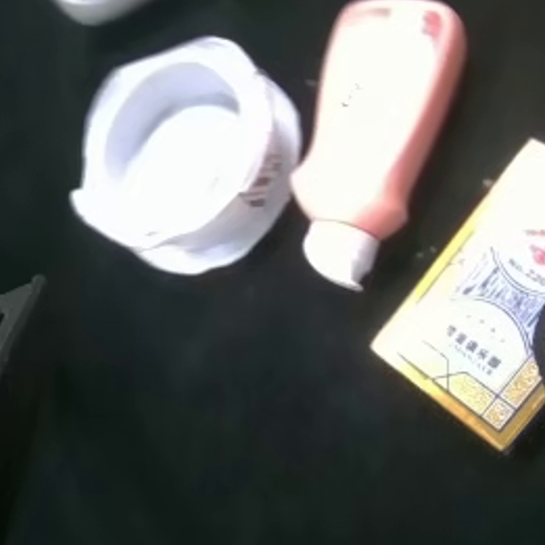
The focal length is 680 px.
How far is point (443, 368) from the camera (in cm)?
24.1
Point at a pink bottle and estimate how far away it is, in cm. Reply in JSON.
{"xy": [395, 61], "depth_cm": 25.7}
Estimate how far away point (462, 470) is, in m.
0.25
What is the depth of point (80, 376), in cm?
34.6
